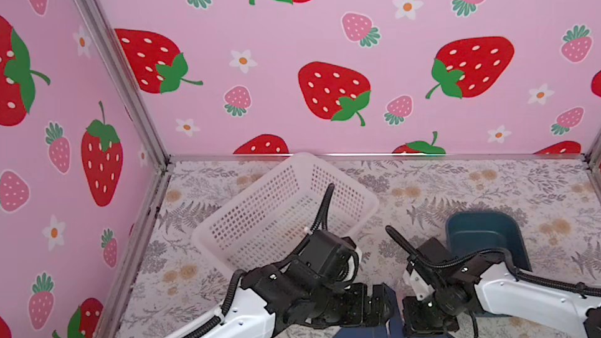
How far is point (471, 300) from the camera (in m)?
0.666
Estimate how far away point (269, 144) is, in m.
1.265
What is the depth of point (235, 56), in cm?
105.1
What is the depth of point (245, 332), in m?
0.527
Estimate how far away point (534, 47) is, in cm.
104.7
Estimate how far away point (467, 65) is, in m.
1.073
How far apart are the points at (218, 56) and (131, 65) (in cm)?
20.8
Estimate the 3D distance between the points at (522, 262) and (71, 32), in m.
1.036
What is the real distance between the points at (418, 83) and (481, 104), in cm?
17.0
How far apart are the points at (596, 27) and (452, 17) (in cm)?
32.8
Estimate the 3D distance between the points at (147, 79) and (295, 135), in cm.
38.5
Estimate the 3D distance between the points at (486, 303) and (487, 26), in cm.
63.8
